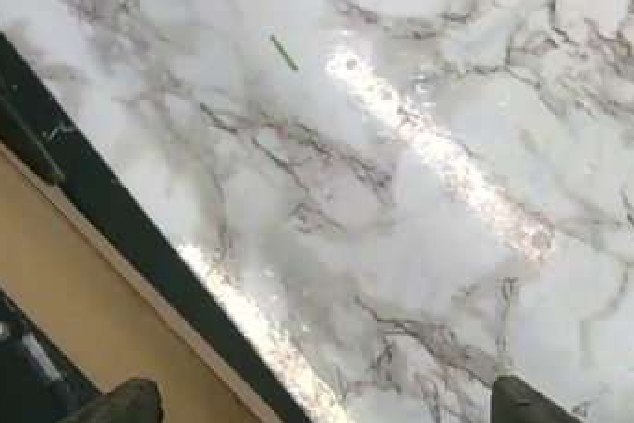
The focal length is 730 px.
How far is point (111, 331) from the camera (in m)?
0.179
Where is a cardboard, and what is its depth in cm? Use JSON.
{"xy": [12, 222], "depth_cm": 17.9}
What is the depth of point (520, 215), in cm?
37.3
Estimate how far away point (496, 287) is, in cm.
37.1
